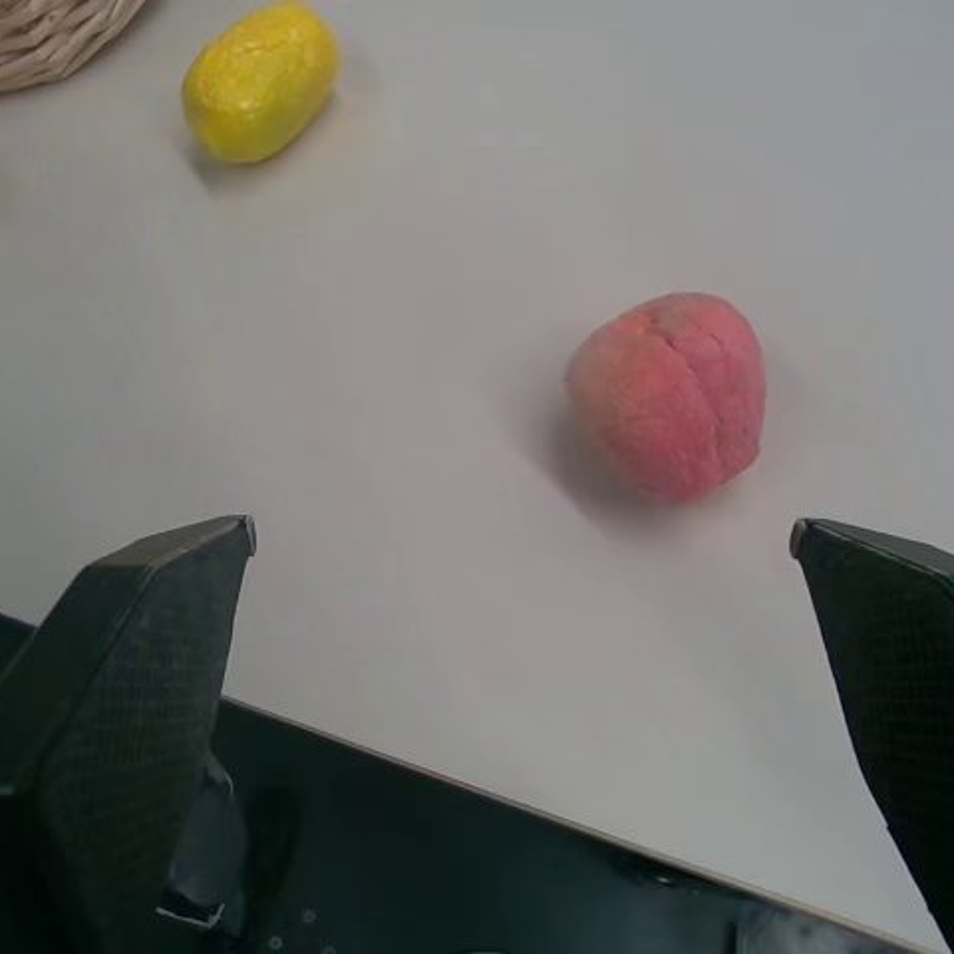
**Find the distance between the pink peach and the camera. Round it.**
9 inches

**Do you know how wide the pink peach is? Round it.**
2 inches

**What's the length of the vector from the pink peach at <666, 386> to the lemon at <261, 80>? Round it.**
8 inches

